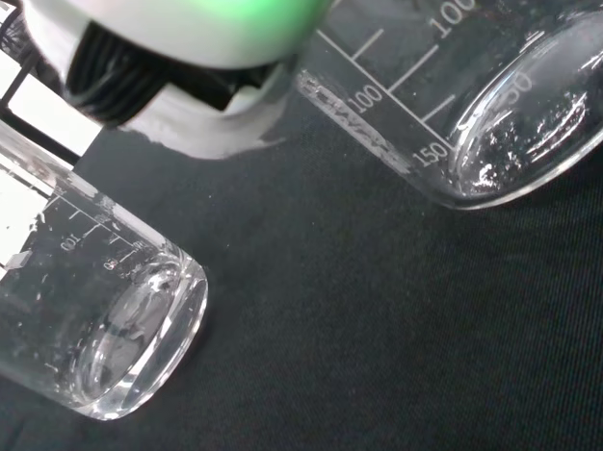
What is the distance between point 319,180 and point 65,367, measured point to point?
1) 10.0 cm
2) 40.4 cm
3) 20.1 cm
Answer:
1
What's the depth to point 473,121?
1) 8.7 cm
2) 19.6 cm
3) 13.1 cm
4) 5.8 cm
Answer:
3
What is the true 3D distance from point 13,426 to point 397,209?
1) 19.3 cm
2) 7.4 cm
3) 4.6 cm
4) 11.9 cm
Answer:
1
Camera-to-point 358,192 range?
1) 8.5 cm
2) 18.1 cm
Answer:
2
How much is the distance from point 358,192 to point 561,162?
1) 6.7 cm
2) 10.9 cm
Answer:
1
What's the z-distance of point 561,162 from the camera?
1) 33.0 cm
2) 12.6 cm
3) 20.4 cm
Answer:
2
